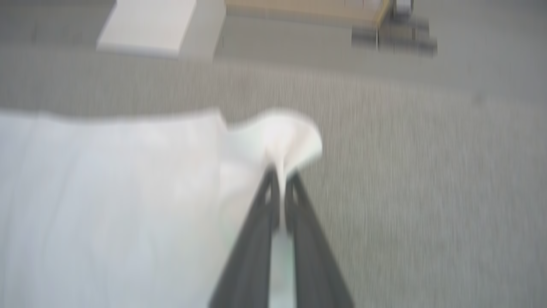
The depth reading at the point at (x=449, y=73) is 562 mm.
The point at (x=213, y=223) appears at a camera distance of 143 mm.
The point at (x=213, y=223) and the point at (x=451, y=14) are 884 mm apart.
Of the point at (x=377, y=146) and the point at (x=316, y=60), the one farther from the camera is the point at (x=316, y=60).
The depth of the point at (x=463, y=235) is 144 mm.
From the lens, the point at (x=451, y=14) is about 612 mm away.
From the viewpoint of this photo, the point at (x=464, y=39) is 588 mm away.
